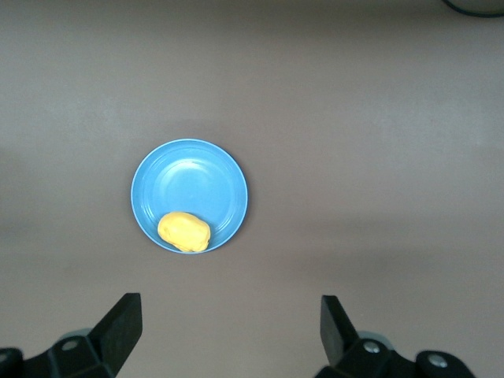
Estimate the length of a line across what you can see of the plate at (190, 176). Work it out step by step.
Actual size ~ 19.9 cm
Opposite edges: (131, 196), (247, 196)
Apparent size = 247 - 131 = 116 px
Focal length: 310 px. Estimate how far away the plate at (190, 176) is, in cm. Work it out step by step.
Depth = focal length * actual size / apparent size = 310 * 19.9 / 116 = 53.2 cm
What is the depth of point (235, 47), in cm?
52.7
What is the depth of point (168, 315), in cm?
56.6
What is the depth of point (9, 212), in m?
0.538
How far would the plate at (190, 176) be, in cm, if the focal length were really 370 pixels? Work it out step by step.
Depth = focal length * actual size / apparent size = 370 * 19.9 / 116 = 63.5 cm
